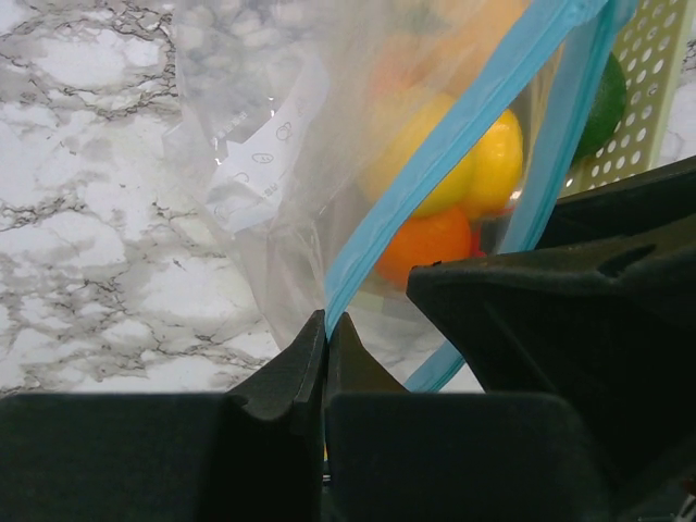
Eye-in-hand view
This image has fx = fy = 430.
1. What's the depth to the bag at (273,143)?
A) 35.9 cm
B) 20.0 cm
A
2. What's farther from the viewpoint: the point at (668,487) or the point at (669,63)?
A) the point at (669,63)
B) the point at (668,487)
A
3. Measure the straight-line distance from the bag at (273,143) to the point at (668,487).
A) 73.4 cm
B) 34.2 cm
B
